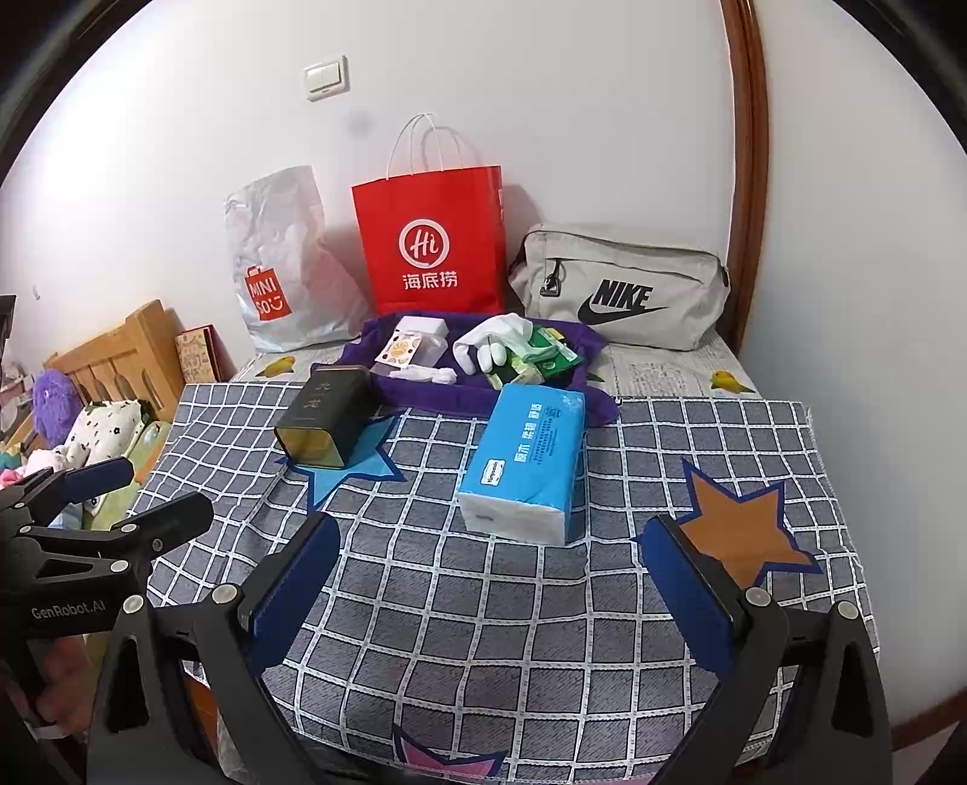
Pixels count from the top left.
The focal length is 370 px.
Taking the top-left corner as the origin, which would have the maximum y pixel coordinate, the blue tissue pack or the white glove?
Answer:
the blue tissue pack
If each object's y is its pixel distance from the top edge of the image, which is farther from zero, the blue tissue pack or the white glove?
Answer:
the blue tissue pack
To hold on to the dark tea tin at pixel (327,415) for as long as possible while panning, which way should the camera go, right or left?
Answer:
left
Judging sizes from this photo as if everything were the same distance away, would you underestimate or overestimate the size of the blue tissue pack relative to the white glove?
Answer:
overestimate
